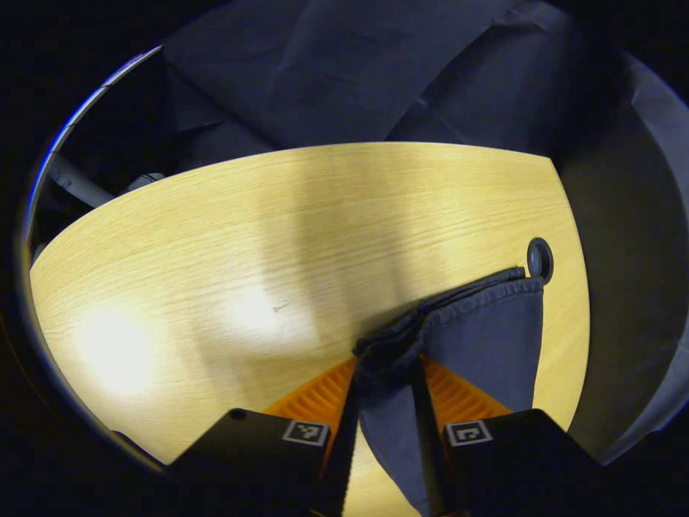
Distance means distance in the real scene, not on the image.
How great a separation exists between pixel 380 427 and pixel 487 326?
0.386ft

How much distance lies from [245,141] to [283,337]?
706 mm

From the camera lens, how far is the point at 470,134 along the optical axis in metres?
0.361

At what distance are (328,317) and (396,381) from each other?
0.062 metres

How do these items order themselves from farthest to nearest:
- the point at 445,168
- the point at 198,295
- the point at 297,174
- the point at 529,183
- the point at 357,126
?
1. the point at 357,126
2. the point at 529,183
3. the point at 445,168
4. the point at 297,174
5. the point at 198,295

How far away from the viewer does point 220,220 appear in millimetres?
131

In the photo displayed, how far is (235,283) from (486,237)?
0.190 meters

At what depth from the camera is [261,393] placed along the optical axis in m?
0.123

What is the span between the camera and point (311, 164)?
14.9 centimetres

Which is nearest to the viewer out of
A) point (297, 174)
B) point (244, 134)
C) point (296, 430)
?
point (296, 430)

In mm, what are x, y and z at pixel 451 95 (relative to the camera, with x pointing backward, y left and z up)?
(-315, -175, 349)

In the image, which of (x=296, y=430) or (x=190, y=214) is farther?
(x=190, y=214)

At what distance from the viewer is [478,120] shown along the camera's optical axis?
1.069 feet

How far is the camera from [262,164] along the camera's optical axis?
5.55 inches

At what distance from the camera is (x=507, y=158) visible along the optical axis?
202mm

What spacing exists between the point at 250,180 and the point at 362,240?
0.085 m

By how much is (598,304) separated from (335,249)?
0.397 m

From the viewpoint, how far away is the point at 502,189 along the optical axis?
0.190 m

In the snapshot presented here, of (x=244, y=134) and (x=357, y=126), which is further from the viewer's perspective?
(x=244, y=134)

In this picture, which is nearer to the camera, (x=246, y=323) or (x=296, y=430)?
(x=296, y=430)

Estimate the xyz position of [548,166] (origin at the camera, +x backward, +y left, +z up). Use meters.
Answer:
(-0.229, -0.283, 0.159)

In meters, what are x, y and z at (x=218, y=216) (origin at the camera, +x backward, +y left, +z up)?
(-0.131, 0.078, 0.029)

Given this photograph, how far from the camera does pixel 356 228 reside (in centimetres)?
15.0
